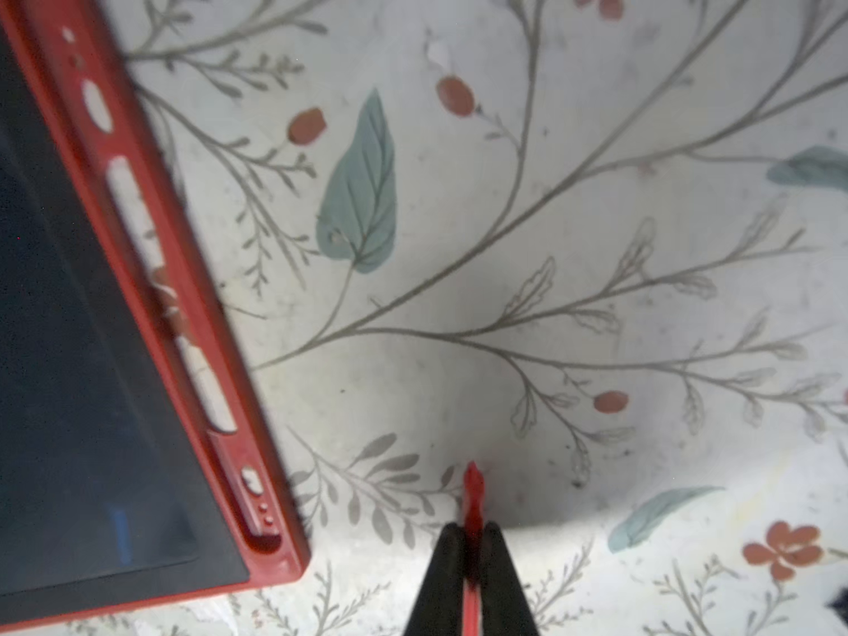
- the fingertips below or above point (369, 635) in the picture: Above.
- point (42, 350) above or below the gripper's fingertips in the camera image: Above.
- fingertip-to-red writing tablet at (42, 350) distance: 4 inches.
